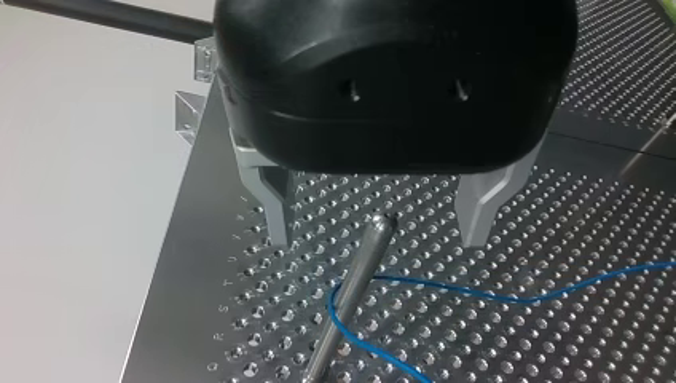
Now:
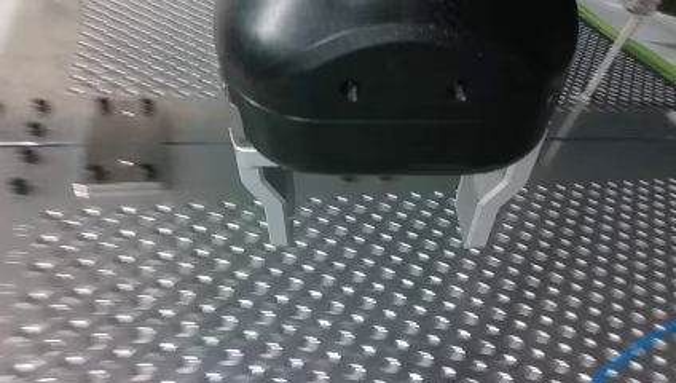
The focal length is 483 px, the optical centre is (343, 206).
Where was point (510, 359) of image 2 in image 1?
[535, 272]
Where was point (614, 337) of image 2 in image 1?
[616, 284]
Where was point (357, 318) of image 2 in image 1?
[442, 221]
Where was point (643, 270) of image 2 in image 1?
[659, 255]
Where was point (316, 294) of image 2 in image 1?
[419, 201]
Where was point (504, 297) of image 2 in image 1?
[544, 239]
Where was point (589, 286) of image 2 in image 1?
[610, 251]
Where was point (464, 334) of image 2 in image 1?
[508, 250]
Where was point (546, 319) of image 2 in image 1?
[569, 260]
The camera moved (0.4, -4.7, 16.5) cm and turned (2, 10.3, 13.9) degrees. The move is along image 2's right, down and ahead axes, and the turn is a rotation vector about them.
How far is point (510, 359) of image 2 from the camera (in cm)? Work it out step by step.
Same point in image 1: (535, 272)
Lens distortion: small
Corrected for the turn = (535, 272) rotated by (-2, -10.3, -13.9) degrees = (453, 249)
Shift in y = 249 − 359 = -110 px
Pixels from centre = 249 − 206 = 43 px
Depth = (focal length × move down − pixels from centre × move ahead) / shift = (483 × (-4.7) − 43 × 16.5) / (-110) = (-2270.1 − 709.5) / (-110) = -2979.6 / (-110) = 27.1 cm
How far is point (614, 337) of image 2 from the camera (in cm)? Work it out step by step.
Same point in image 1: (616, 284)
Lens distortion: small
Corrected for the turn = (616, 284) rotated by (-2, -10.3, -13.9) degrees = (524, 241)
Shift in y = 241 − 337 = -96 px
Pixels from centre = 241 − 206 = 35 px
Depth = (focal length × move down − pixels from centre × move ahead) / shift = (483 × (-4.7) − 35 × 16.5) / (-96) = (-2270.1 − 577.5) / (-96) = -2847.6 / (-96) = 29.7 cm
